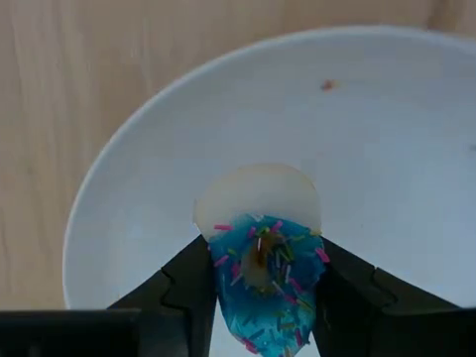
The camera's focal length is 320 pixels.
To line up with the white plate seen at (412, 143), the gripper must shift right.
